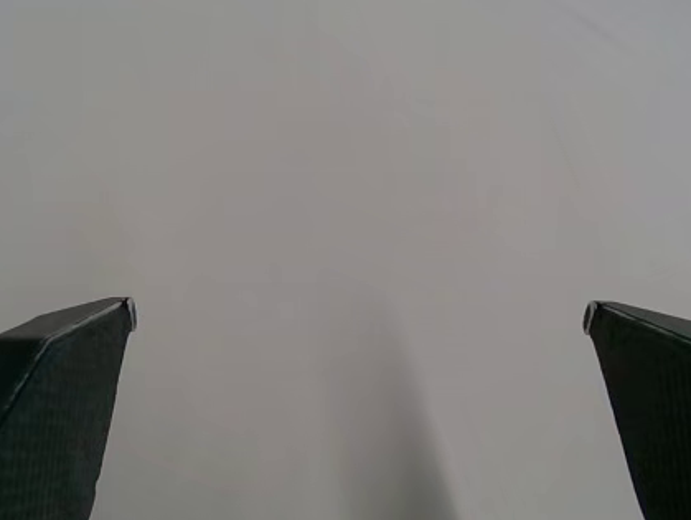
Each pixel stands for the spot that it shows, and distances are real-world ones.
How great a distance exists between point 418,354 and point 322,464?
4.1 cm

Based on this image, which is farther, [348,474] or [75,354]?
[348,474]

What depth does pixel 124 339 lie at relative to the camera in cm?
9.7

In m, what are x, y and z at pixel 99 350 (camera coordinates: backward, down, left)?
(-0.086, 0.012, 0.033)

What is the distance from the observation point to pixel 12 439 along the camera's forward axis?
0.061 m

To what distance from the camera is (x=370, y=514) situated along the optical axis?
0.423ft

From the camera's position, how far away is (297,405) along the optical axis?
0.465 ft

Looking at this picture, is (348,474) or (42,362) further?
(348,474)

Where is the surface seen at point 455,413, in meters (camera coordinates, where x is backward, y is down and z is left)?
(-0.152, 0.036, -0.026)

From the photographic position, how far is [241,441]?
13.0 centimetres

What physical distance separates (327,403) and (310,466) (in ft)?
0.054

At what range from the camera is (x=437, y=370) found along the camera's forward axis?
16.0 centimetres

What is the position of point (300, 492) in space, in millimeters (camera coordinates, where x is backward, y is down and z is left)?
(-127, 46, 9)

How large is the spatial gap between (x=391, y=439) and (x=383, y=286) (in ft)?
0.151

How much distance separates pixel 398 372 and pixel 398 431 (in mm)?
16

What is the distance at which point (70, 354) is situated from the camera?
2.98 inches

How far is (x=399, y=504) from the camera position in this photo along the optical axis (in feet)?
0.436

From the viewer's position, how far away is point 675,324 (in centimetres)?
8.4

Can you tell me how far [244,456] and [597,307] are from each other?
7.1cm

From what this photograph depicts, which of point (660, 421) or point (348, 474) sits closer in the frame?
point (660, 421)
